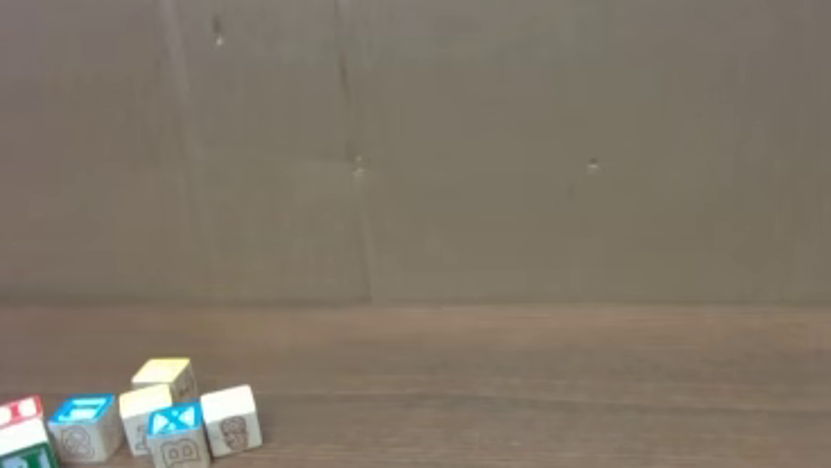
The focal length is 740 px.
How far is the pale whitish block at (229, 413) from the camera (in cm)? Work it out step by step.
True span ≈ 3.9 cm
Endpoints: (224, 389), (237, 451)
Span in the image = √((237 - 224)² + (451 - 389)²) = 63 px
Distance from the camera = focal length × true span / span in the image = 740 × 3.9 / 63 = 45.8 cm
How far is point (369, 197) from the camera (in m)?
0.615
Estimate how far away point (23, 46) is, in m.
0.600
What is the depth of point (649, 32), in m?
0.534
